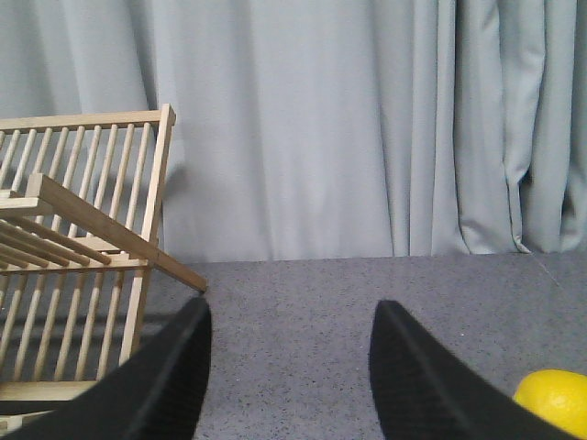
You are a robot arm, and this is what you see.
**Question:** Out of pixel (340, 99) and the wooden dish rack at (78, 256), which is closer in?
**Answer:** wooden dish rack at (78, 256)

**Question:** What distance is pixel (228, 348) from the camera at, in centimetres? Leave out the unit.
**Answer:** 55

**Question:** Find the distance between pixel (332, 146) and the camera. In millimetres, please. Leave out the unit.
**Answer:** 673

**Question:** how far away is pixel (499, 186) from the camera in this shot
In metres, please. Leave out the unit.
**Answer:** 0.66

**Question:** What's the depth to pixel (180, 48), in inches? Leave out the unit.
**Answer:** 25

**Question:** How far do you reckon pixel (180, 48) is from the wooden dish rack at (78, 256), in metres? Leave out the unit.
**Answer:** 0.33

